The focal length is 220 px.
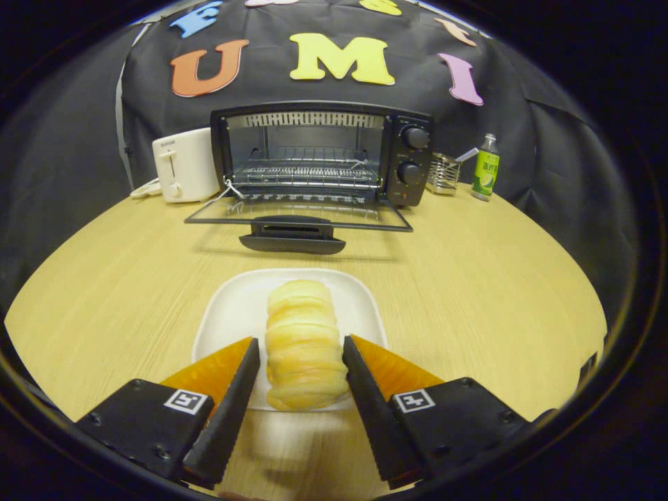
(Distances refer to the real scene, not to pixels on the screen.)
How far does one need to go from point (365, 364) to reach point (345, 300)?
0.295ft

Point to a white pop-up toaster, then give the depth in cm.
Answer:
[186, 165], 29.9 cm

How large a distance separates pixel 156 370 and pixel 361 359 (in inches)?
5.65

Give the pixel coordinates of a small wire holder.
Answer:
(444, 175)

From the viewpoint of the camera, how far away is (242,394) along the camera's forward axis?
0.261ft

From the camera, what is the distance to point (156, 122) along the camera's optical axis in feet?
1.581

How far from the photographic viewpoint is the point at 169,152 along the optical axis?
27.5 centimetres

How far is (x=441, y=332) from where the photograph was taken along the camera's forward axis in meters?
0.163

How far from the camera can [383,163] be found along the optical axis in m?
0.310

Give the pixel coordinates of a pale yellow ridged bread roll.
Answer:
[300,334]

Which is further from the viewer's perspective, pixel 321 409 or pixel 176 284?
pixel 176 284

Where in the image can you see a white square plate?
(231, 314)

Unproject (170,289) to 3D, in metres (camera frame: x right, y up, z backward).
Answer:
(-0.156, -0.043, -0.171)

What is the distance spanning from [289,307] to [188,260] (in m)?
0.154

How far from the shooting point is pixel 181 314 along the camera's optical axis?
150 mm

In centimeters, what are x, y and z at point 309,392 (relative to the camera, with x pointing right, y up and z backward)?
(-0.9, -8.4, -9.4)

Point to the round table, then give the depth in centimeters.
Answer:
(479, 292), 21.1 centimeters

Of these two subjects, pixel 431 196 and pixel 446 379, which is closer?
pixel 446 379

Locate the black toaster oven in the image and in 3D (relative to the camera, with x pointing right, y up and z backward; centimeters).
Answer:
(319, 153), at (-2.7, 26.5, -48.7)

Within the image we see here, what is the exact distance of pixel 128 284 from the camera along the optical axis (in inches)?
6.33

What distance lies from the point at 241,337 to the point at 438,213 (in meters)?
0.384

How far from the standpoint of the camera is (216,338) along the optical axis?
13.6cm

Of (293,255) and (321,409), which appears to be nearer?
(321,409)
